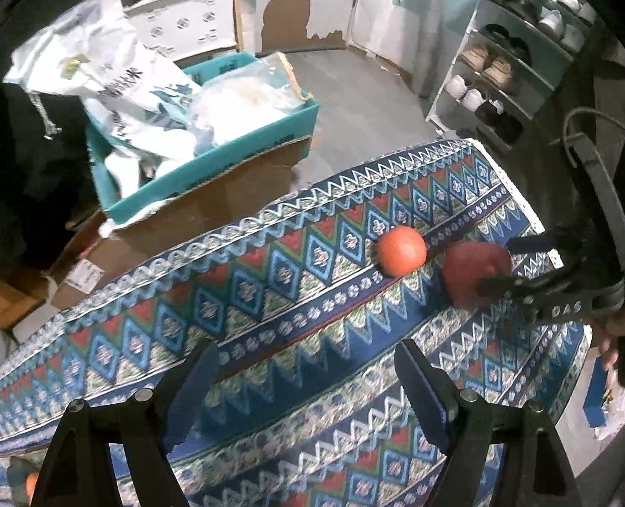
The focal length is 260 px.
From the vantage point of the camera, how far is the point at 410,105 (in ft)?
3.49

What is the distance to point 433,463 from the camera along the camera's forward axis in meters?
0.17

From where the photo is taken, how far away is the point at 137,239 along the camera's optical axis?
1.059 feet

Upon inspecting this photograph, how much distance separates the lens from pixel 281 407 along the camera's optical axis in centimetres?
18.4

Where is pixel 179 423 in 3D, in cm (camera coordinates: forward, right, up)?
(6.3, -4.3, -5.4)

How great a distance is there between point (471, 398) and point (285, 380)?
0.526 ft

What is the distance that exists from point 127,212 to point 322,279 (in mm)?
261

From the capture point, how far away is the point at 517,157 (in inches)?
22.64

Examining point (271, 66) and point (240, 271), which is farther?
point (271, 66)

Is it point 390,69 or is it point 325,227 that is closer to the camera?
point 325,227

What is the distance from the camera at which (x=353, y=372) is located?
0.21 metres

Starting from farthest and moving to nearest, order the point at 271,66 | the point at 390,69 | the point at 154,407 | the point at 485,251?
the point at 390,69 > the point at 271,66 > the point at 485,251 > the point at 154,407

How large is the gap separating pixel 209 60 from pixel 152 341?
52.7 centimetres

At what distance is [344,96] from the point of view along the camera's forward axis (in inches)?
40.02

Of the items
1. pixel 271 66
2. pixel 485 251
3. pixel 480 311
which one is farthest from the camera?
pixel 271 66

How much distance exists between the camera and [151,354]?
17.4 centimetres

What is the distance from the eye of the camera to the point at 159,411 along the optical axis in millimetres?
59

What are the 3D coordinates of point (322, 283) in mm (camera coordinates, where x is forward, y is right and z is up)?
(232, 9, -27)

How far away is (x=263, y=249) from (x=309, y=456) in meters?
0.18

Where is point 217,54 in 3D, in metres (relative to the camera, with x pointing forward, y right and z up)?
(0.425, -0.202, 0.443)

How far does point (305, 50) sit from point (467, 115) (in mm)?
1023

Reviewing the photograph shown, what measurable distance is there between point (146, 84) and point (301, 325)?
41.7 centimetres

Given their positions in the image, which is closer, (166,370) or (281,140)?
(166,370)
